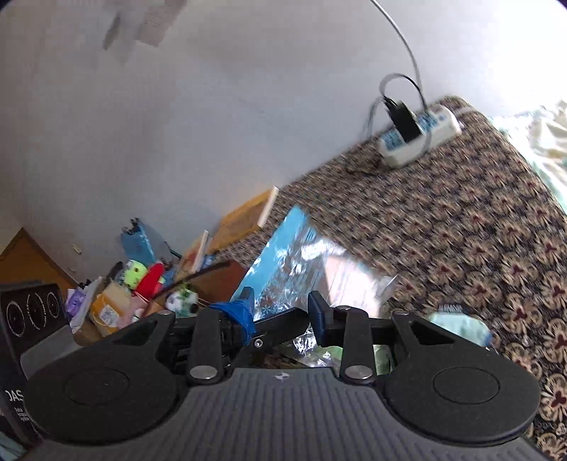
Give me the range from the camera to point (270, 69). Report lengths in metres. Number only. 0.58
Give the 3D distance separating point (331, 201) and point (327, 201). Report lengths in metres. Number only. 0.02
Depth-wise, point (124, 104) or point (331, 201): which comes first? point (331, 201)
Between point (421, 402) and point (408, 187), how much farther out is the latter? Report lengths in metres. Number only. 0.36
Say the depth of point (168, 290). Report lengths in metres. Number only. 0.52
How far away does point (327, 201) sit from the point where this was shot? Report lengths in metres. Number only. 0.57
